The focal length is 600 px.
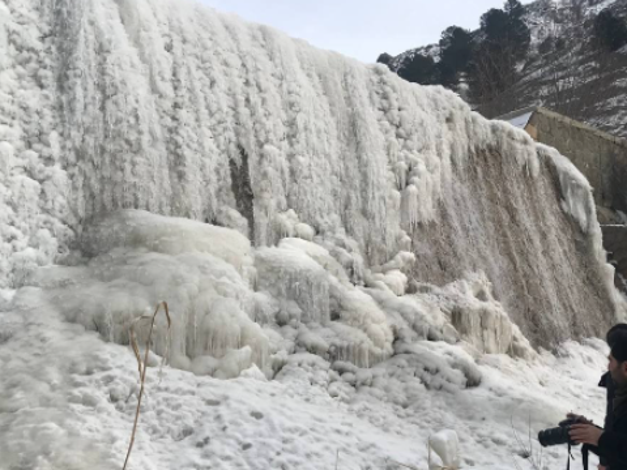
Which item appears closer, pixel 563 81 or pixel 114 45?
pixel 114 45

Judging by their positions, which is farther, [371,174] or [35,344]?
[371,174]

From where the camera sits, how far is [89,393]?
3.68 metres

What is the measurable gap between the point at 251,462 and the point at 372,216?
3.73 meters

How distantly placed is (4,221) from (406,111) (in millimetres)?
4995

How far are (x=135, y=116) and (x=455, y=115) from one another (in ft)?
15.8

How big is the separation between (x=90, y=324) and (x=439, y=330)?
3.39 metres

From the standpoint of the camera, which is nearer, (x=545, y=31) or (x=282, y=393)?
(x=282, y=393)

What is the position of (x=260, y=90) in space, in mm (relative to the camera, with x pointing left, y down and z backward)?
(562, -1543, -6484)

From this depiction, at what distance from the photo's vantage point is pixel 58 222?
4.80 m

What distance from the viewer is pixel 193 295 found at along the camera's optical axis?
178 inches

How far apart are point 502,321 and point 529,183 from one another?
3.42 meters

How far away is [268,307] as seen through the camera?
5.10m

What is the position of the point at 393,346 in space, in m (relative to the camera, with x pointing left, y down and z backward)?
(-0.75, 1.04, -5.59)

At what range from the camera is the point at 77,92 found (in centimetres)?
513

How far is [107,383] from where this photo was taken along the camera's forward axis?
380 cm

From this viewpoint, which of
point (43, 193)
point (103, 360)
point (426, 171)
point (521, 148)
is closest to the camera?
point (103, 360)

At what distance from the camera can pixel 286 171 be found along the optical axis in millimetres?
6311

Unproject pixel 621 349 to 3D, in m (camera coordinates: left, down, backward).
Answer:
(-1.30, 0.48, -2.50)

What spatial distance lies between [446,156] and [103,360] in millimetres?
5491

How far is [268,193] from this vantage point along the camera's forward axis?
6.03 meters

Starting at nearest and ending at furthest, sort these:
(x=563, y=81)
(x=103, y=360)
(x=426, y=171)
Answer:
(x=103, y=360), (x=426, y=171), (x=563, y=81)

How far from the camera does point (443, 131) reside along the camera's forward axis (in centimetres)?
820
